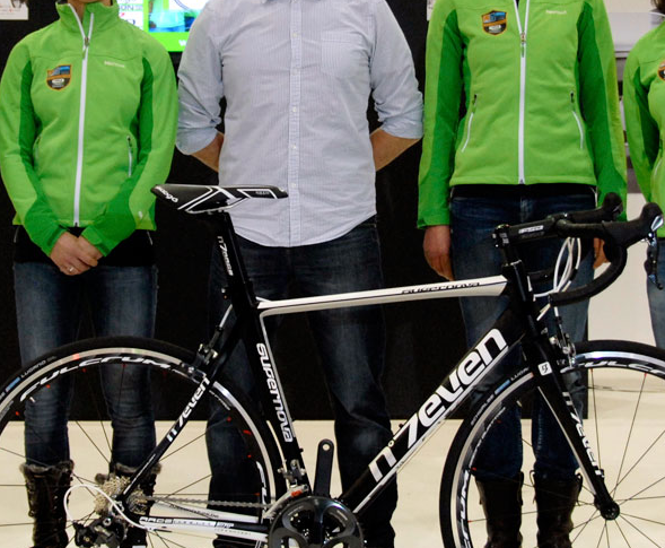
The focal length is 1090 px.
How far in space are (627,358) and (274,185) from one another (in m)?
0.93

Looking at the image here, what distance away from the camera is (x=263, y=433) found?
91.7 inches

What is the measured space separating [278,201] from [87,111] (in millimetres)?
547

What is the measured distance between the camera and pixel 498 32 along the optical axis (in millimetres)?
2761

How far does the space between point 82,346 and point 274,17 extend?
100 centimetres

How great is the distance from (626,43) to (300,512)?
4.69 metres

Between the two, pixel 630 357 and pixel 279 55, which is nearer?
pixel 630 357

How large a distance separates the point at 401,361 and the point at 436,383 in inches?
7.8

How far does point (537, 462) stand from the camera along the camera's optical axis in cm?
277

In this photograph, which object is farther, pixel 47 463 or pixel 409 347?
pixel 409 347

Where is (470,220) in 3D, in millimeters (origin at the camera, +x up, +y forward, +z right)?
(134, 2760, 346)

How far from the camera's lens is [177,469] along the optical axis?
4069 mm

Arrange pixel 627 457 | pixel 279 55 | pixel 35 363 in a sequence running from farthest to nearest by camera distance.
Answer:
pixel 627 457 → pixel 279 55 → pixel 35 363

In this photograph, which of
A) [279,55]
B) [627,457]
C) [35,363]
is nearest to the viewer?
[35,363]

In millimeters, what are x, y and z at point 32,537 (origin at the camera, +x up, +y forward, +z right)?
(-668, 2777, -764)

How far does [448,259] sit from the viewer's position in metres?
2.87

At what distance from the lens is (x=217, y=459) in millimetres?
2664

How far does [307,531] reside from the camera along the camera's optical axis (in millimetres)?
2296

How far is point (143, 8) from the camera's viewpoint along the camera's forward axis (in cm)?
479

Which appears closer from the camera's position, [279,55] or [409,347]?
[279,55]

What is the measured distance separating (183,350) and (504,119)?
1.01 meters

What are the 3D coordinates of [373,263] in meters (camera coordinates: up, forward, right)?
(0.03, 2.77, 0.10)

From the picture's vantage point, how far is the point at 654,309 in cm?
270
